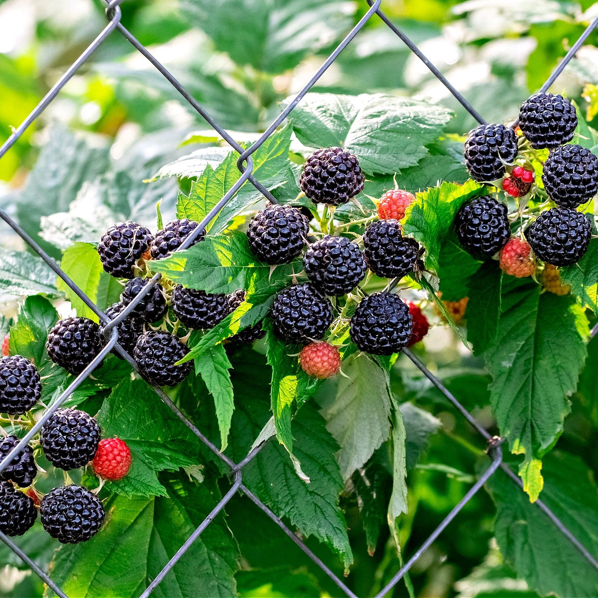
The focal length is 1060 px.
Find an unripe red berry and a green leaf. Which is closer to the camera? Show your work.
Unripe red berry: at (320, 360), depth ≈ 25.8 cm
Green leaf: at (534, 366), depth ≈ 29.4 cm
Comparison: 25.8 < 29.4
Closer to the camera: unripe red berry
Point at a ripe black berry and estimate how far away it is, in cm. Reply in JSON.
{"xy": [331, 176], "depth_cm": 25.9}
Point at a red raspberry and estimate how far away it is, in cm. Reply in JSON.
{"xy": [417, 324], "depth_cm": 30.9}
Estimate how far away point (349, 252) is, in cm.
25.3
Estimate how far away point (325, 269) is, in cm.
25.4
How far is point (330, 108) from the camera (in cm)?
30.7
